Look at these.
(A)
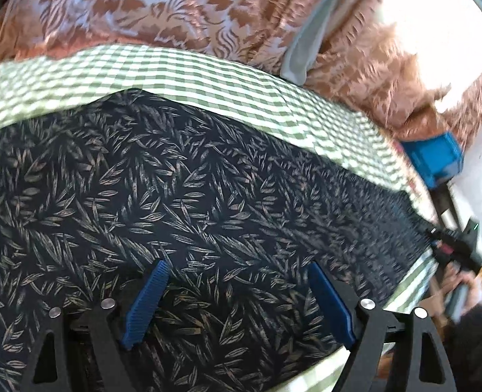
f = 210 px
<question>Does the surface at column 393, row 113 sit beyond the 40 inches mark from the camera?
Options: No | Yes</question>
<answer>No</answer>
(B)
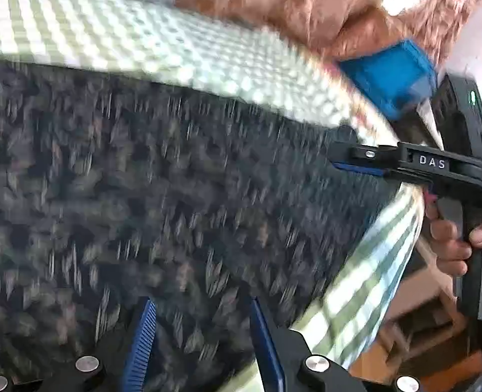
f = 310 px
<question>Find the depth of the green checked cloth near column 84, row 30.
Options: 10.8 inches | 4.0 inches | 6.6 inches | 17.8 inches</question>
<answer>10.8 inches</answer>
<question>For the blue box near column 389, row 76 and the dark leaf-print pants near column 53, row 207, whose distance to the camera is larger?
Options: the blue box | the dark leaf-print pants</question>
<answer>the blue box</answer>
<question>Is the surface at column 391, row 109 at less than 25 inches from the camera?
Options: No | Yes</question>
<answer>No</answer>
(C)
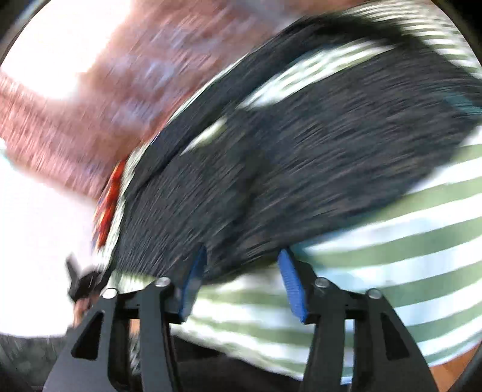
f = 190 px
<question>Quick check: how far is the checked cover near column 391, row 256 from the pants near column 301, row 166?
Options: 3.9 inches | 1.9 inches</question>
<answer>3.9 inches</answer>
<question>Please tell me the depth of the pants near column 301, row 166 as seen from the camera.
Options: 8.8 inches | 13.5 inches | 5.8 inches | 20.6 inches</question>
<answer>5.8 inches</answer>
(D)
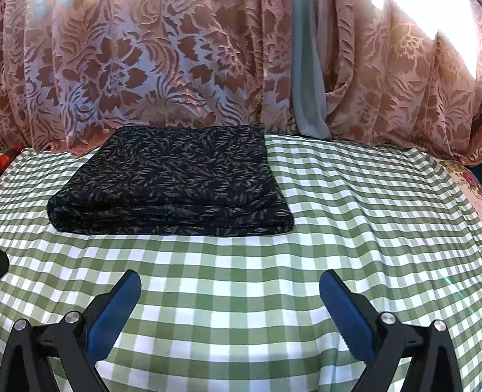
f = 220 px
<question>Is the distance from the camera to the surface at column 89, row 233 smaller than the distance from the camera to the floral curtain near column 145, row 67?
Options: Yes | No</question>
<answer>Yes</answer>
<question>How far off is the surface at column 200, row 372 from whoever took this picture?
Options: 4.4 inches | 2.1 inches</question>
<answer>4.4 inches</answer>
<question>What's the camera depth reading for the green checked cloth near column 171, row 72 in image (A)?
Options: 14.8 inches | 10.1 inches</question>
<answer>10.1 inches</answer>
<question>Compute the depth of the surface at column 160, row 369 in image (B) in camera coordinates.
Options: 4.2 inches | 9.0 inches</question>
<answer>4.2 inches</answer>
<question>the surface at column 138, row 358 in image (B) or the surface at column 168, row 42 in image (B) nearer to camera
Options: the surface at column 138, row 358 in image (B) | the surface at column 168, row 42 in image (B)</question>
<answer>the surface at column 138, row 358 in image (B)</answer>
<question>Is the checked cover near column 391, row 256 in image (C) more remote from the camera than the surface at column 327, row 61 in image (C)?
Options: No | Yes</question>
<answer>No</answer>
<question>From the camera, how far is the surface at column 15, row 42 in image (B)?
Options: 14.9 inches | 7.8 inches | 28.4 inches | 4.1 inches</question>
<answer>7.8 inches</answer>
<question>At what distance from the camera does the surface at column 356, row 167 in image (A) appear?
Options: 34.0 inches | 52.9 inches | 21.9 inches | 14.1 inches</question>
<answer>14.1 inches</answer>
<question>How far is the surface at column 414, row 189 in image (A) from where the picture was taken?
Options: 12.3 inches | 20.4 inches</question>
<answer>20.4 inches</answer>
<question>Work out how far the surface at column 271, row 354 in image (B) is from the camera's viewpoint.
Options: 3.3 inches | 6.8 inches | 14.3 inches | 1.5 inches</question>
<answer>3.3 inches</answer>
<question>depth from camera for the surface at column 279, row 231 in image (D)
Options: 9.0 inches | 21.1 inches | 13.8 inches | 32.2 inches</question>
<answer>9.0 inches</answer>
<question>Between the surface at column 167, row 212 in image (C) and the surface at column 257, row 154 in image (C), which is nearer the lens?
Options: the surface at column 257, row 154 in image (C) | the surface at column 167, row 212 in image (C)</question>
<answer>the surface at column 257, row 154 in image (C)</answer>
